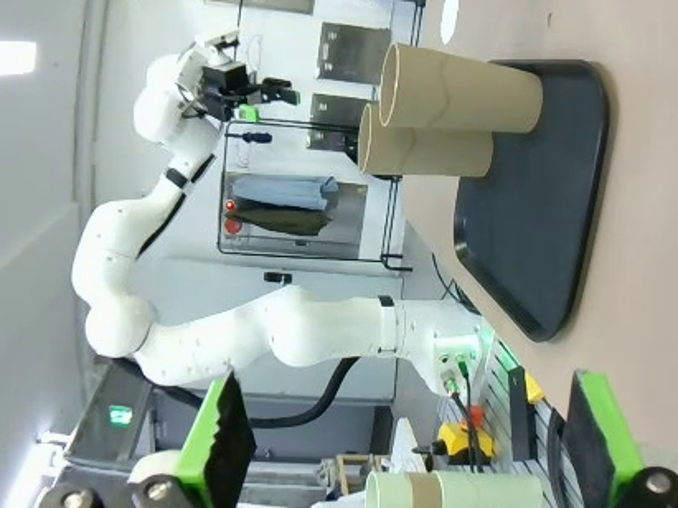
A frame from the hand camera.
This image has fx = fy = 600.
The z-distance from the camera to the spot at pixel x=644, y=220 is 39.8cm.
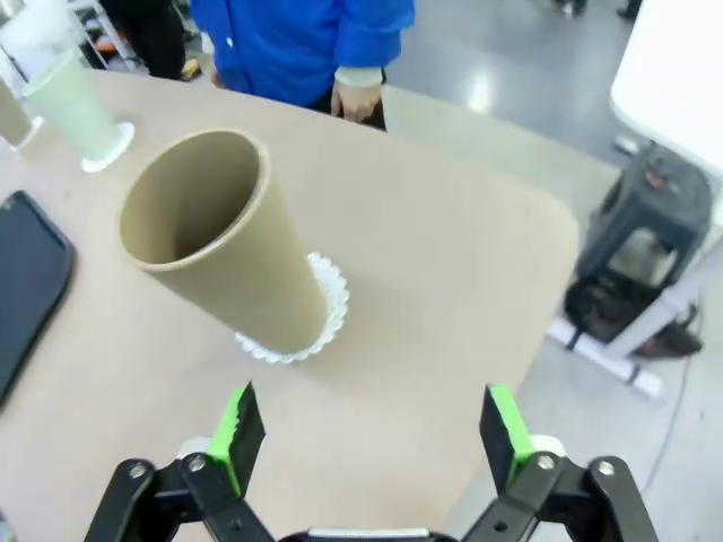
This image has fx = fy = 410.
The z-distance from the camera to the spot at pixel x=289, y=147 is 40.4cm.
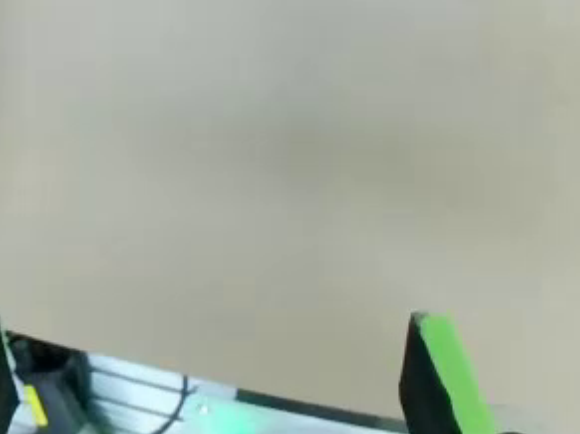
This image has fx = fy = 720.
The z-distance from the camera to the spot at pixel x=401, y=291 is 38.9cm.
